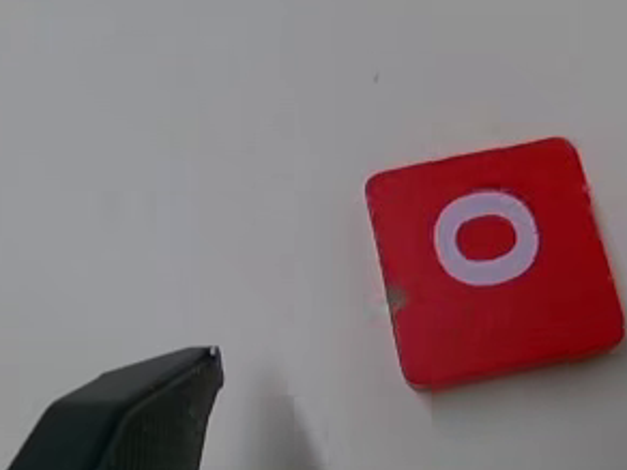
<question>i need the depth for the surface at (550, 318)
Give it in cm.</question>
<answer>11 cm.</answer>
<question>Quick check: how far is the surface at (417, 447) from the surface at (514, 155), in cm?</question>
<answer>4 cm.</answer>
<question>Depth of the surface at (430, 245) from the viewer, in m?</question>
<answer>0.11 m.</answer>
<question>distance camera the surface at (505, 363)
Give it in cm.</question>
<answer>11 cm.</answer>
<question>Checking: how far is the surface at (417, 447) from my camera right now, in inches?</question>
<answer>4 in.</answer>
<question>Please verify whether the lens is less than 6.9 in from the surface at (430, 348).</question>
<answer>Yes.</answer>
